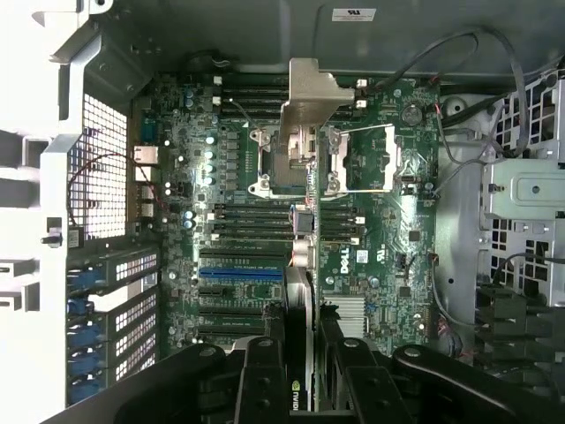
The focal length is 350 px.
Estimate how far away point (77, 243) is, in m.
0.231
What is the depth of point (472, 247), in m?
0.368
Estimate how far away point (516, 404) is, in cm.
7.7
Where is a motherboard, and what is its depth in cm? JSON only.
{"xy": [232, 215], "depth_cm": 35.9}
